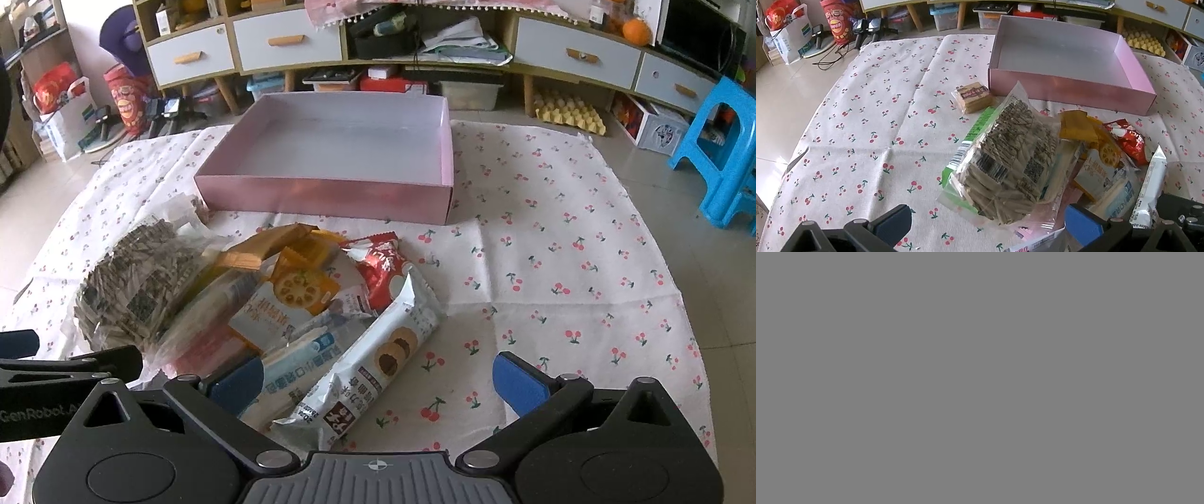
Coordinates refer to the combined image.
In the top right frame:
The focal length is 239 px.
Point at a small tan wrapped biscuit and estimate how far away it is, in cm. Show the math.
Location: (973, 95)
Edges: (957, 105), (988, 89)
Size in pixels = sqrt((988 - 957)^2 + (105 - 89)^2) = 35 px
Real size ≈ 4.5 cm
Depth = focal length * real size / size in pixels = 239 * 4.5 / 35 = 30.7 cm
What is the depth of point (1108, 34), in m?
0.390
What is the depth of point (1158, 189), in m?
0.200
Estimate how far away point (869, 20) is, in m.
1.054
